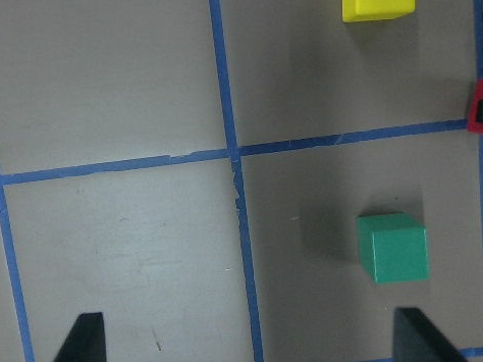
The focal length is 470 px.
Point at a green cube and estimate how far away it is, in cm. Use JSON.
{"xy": [392, 241], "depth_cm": 42.2}
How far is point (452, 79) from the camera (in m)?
0.448
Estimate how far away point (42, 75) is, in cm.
45.8
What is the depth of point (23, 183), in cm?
47.4
